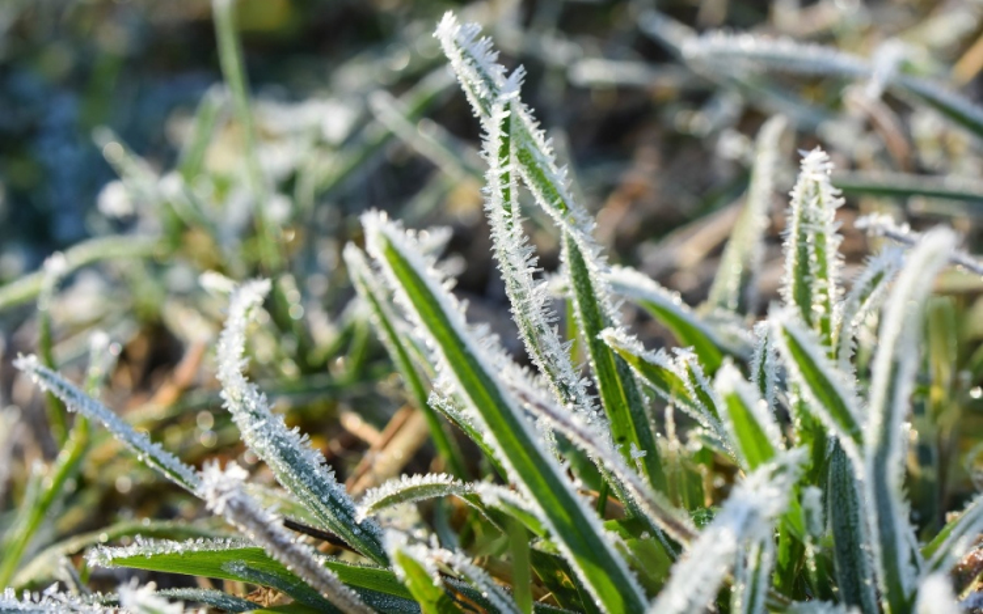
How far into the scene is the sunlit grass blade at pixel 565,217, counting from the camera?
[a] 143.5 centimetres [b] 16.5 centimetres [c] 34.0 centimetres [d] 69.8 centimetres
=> b
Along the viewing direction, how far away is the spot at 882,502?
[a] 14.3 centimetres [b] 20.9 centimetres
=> a
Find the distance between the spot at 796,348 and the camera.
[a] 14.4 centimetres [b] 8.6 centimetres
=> a
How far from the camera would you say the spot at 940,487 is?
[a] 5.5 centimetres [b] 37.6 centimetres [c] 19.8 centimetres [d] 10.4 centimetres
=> c
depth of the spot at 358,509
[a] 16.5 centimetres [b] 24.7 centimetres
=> a
